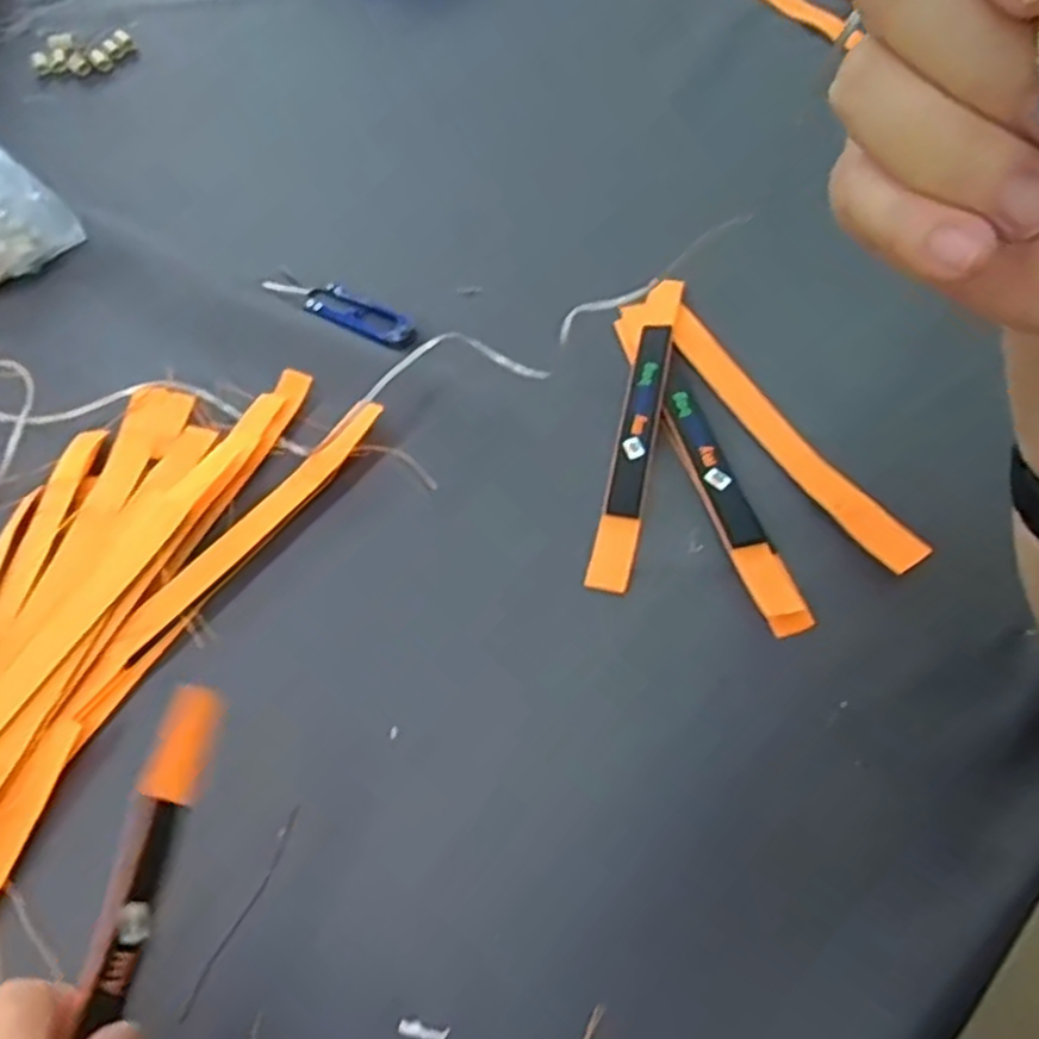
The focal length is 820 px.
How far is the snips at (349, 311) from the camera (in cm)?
52.9
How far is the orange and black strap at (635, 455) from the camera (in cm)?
46.8
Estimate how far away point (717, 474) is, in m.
0.45
